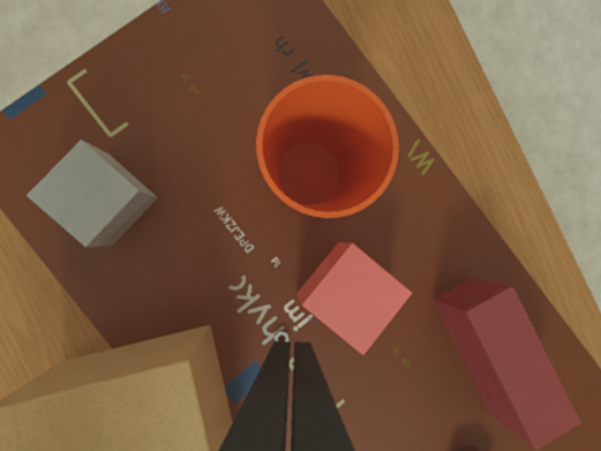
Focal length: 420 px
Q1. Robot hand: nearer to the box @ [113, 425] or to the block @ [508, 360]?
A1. the box

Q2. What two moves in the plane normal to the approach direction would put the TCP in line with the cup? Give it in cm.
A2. 2.2 cm right, 5.2 cm up

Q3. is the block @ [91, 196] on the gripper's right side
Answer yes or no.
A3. no

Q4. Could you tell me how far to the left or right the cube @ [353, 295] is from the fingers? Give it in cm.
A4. 3.7 cm right

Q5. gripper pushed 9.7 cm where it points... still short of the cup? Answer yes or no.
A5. yes

